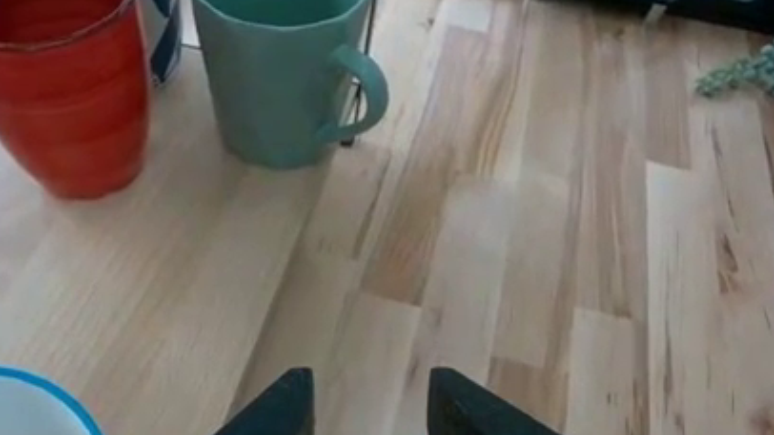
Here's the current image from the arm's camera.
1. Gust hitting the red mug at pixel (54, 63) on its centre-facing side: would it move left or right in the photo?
Left
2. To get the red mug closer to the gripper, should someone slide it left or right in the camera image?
Right
